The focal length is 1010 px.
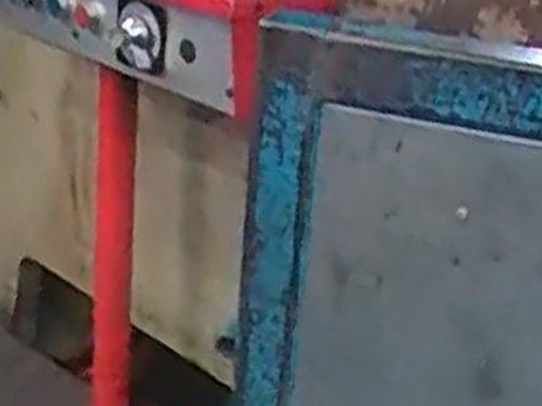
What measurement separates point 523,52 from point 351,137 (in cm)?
10.2

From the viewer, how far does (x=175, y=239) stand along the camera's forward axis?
1.445 meters

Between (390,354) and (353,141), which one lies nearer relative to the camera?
(353,141)

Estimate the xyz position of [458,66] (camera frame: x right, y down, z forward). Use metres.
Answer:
(0.099, -0.072, 0.530)

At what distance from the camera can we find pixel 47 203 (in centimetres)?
159.6

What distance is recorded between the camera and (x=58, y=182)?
1.558 metres

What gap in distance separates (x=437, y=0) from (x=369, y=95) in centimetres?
47.9

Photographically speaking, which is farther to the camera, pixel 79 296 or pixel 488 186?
pixel 79 296

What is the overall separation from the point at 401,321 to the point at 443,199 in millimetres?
93

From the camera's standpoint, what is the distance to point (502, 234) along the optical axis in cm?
54.3

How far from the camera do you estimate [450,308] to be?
58.5cm

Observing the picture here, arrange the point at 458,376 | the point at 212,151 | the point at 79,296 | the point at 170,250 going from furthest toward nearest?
1. the point at 79,296
2. the point at 170,250
3. the point at 212,151
4. the point at 458,376

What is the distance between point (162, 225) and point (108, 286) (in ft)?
0.481

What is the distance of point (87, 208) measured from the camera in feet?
5.029

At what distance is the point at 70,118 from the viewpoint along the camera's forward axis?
148.0 centimetres

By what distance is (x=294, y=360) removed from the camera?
642 mm

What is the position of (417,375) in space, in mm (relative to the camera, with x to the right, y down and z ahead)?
(89, 105, 617)

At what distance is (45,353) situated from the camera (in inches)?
68.00

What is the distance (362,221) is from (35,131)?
3.542 feet

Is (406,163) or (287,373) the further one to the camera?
(287,373)

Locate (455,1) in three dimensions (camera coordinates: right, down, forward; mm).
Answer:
(177, -192, 960)

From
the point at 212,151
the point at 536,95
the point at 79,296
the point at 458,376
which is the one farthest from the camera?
the point at 79,296

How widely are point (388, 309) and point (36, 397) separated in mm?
1226
